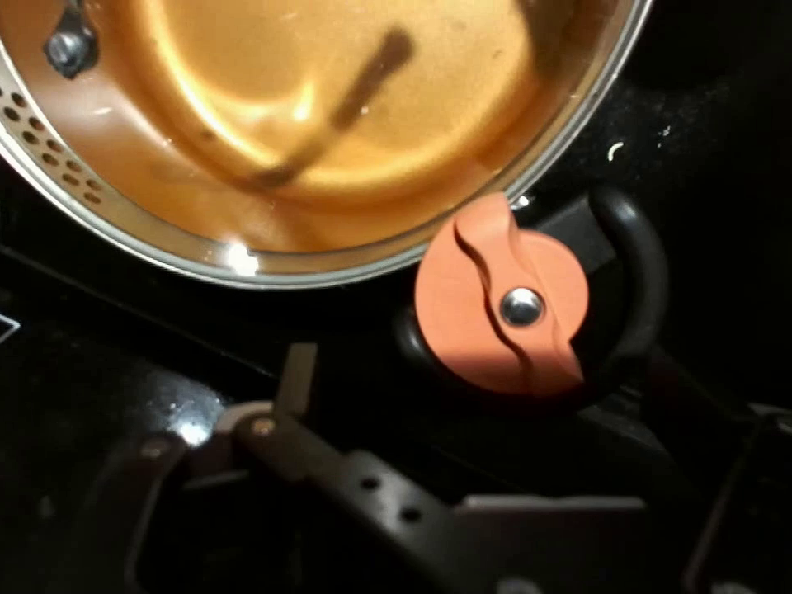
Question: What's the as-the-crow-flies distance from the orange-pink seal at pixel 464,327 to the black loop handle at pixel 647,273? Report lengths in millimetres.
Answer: about 54mm

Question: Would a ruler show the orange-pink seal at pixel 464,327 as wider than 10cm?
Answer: nope

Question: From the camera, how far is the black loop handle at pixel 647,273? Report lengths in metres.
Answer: about 0.174m

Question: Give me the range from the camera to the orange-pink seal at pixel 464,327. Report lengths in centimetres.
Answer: about 18.4cm

